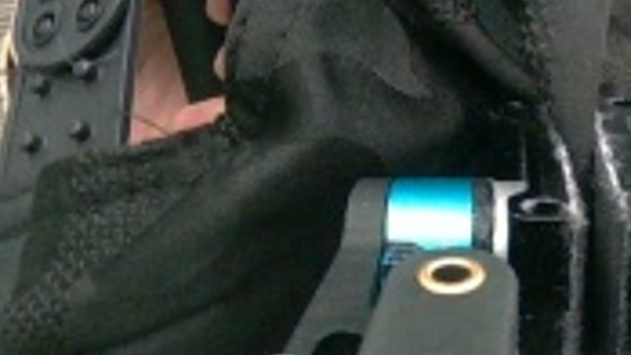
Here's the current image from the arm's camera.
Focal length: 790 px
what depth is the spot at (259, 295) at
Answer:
10.7 cm
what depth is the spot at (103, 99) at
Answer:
14.2 cm
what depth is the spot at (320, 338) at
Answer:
7.4 cm
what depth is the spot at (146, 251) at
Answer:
10.2 cm
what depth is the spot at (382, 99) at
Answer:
10.6 cm
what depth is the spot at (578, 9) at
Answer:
10.3 cm
